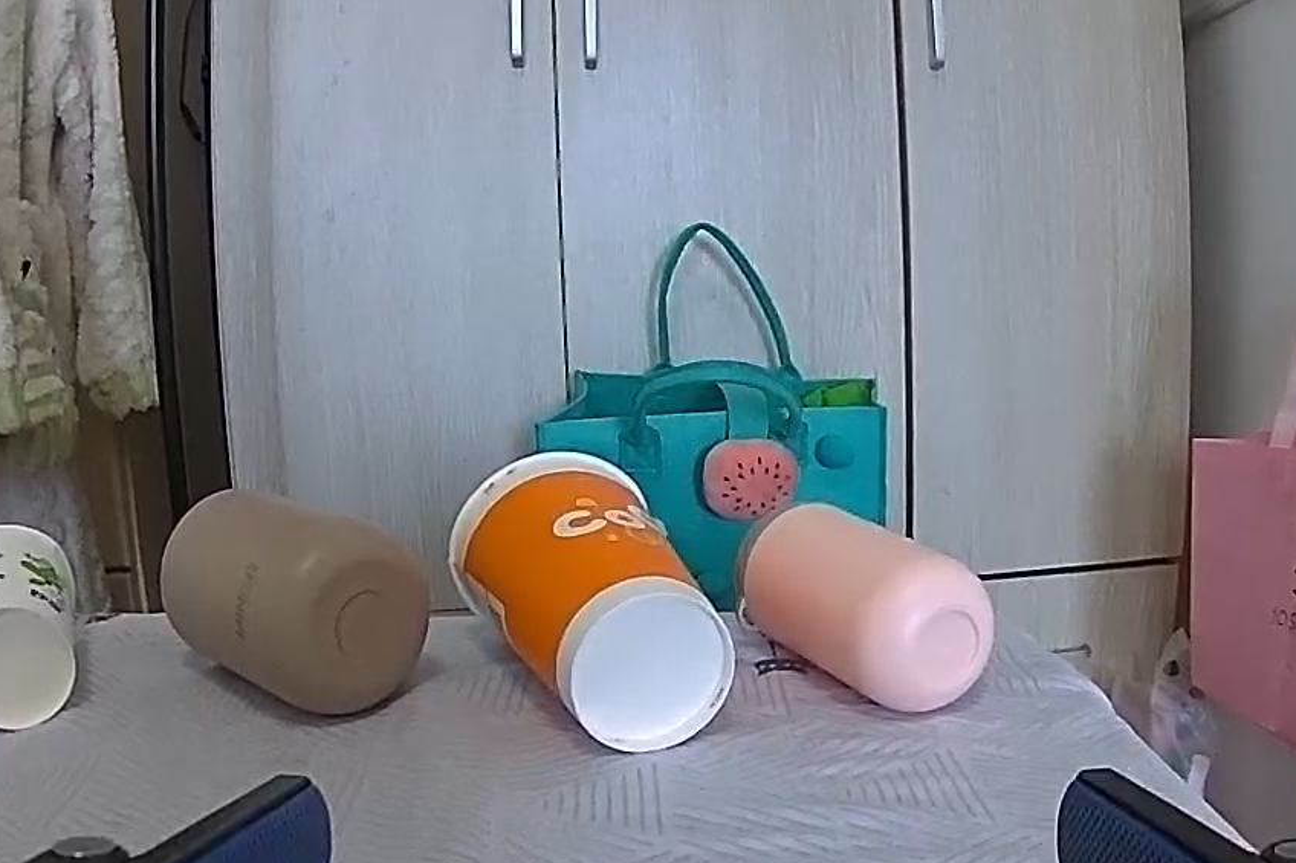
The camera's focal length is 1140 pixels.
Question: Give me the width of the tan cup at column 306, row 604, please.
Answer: 69 millimeters

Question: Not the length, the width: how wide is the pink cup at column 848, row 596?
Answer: 57 millimeters

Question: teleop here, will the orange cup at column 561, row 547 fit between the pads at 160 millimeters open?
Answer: yes

